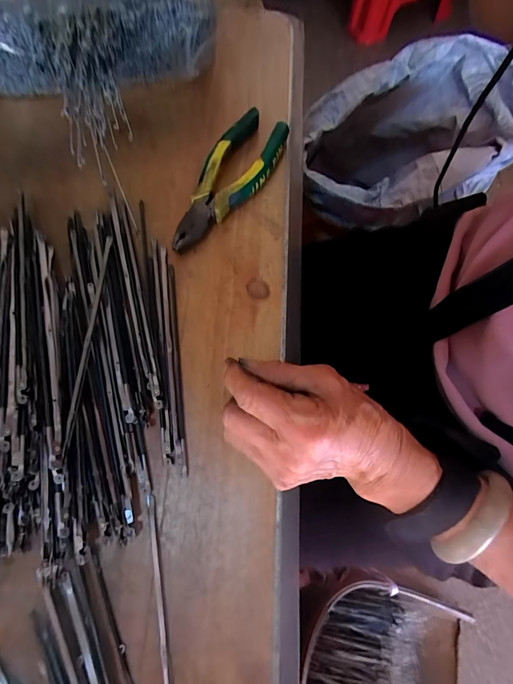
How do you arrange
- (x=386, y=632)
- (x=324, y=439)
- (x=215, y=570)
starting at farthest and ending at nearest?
(x=386, y=632)
(x=215, y=570)
(x=324, y=439)

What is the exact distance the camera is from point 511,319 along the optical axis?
267mm

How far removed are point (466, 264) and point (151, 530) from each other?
347 mm

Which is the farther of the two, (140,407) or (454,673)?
(454,673)

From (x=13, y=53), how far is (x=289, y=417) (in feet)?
1.273

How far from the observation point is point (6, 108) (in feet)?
1.142

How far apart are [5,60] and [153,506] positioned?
39.9 cm

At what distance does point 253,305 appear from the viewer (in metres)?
0.289

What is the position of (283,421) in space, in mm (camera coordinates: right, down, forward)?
(15, 46, 196)

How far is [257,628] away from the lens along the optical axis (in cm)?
22.4

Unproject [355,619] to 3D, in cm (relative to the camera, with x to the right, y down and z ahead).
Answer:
(20.4, 57.3, 70.3)

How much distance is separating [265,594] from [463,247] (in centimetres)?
34.8

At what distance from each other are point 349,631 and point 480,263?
772mm

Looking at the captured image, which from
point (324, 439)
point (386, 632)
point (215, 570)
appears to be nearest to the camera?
point (324, 439)

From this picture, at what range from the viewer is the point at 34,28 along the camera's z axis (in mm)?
298

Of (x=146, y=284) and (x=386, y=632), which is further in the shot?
(x=386, y=632)

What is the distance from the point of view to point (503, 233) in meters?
0.297

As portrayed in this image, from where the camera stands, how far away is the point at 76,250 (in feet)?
0.965

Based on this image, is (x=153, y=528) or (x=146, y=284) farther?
(x=146, y=284)

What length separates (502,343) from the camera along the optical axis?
270mm

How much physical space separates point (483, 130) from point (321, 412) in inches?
28.94

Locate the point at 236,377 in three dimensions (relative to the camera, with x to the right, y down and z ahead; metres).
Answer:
(-0.012, 0.023, 0.217)

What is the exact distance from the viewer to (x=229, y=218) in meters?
0.313
